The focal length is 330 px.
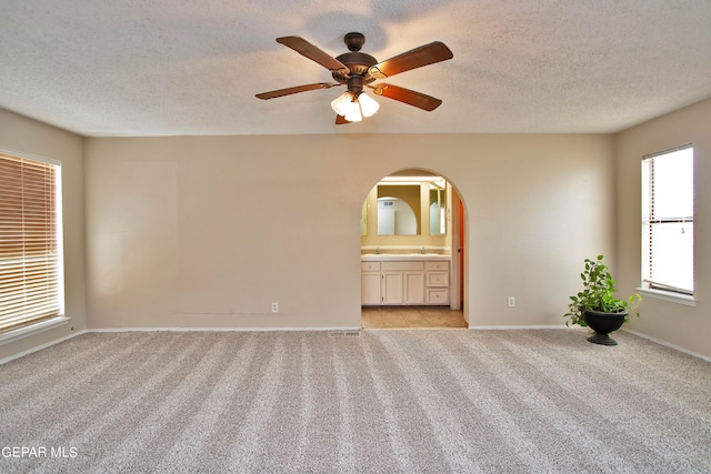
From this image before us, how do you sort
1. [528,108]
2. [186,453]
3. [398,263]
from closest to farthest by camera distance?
[186,453] → [528,108] → [398,263]

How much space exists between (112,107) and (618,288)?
5.72m

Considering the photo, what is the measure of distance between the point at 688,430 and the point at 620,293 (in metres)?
2.33

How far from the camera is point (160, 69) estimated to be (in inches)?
92.1

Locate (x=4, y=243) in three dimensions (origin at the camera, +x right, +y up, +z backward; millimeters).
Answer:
(-3268, -62, -3092)

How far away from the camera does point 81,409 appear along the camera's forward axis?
2.23 meters

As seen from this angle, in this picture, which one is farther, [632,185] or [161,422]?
[632,185]

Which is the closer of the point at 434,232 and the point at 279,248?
the point at 279,248

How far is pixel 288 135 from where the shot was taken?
3965mm

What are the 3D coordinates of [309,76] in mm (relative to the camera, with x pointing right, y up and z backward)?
(-341, 1190, -2449)

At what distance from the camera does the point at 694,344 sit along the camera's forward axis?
3.08 metres

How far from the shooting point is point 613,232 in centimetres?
400

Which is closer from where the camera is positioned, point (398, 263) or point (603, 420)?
point (603, 420)

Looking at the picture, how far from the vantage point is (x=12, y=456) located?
1.77 metres

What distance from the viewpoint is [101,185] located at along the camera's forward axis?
397 centimetres

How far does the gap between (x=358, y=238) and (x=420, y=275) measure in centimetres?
172

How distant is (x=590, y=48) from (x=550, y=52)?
227 millimetres

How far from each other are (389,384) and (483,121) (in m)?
2.79

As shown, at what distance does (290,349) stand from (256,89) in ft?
7.95

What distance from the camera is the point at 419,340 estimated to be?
3.62 meters

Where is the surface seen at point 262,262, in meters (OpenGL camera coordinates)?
(-1.11, -0.31, -3.98)

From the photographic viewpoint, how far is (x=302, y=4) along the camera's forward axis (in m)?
1.67

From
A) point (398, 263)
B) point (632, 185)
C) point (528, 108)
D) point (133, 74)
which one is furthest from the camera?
point (398, 263)
